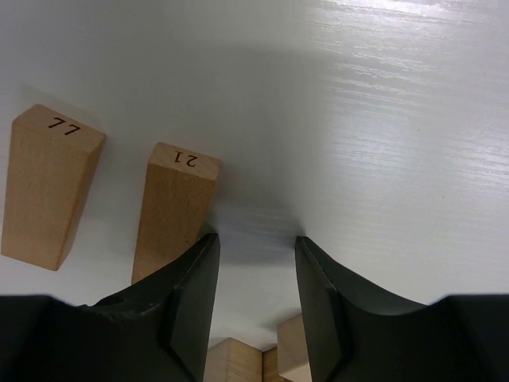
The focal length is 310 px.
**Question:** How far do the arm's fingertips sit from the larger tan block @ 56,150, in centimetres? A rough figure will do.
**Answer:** I estimate 9 centimetres.

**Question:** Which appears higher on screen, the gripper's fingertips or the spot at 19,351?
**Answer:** In the picture, the gripper's fingertips appear higher than the spot at 19,351.

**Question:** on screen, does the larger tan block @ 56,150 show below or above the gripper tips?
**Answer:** The larger tan block @ 56,150 appears above the gripper tips in the picture.

